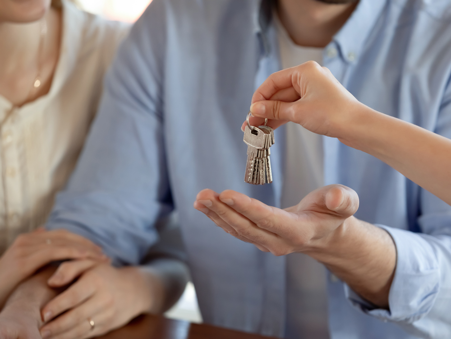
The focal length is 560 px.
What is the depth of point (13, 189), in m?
0.790
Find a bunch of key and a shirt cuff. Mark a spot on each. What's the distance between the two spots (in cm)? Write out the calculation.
Bunch of key: pixel (258, 154), depth ≈ 52.5 cm
Shirt cuff: pixel (407, 280), depth ≈ 57.2 cm
Offset across the image ≈ 20.2 cm
Depth offset = 57.2 - 52.5 = 4.7 cm
Distance = √(offset across the image² + depth offset²) = √(20.2² + 4.7²) = 20.7 cm
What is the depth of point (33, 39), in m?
0.822
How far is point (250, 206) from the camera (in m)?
0.464
